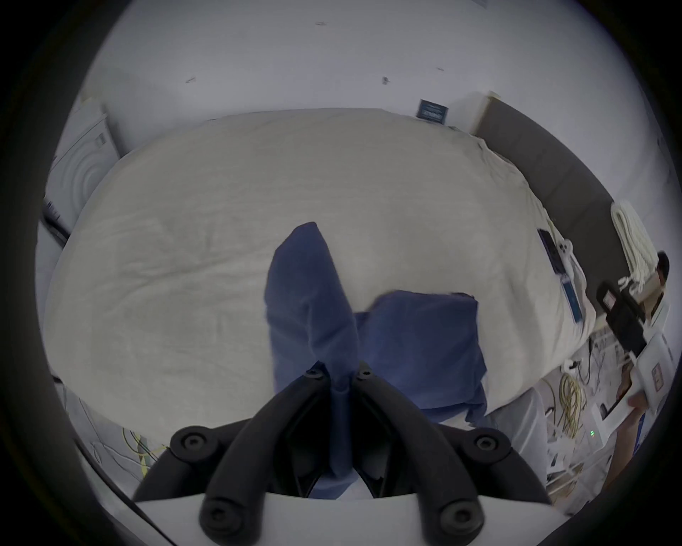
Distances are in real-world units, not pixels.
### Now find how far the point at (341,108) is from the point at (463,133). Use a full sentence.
A string stretched from the point at (463,133) to the point at (341,108) would measure 65.7 centimeters.

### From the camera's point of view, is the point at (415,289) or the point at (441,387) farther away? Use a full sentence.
When the point at (441,387) and the point at (415,289) are compared by camera distance, the farther is the point at (415,289).

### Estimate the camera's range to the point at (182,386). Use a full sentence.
The camera's distance to the point at (182,386) comes out to 18.9 centimeters.

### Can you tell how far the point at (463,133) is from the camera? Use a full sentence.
The point at (463,133) lies at roughly 78.4 centimeters from the camera.

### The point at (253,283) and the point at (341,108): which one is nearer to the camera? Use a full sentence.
Between the point at (253,283) and the point at (341,108), the one that comes first in depth is the point at (253,283).

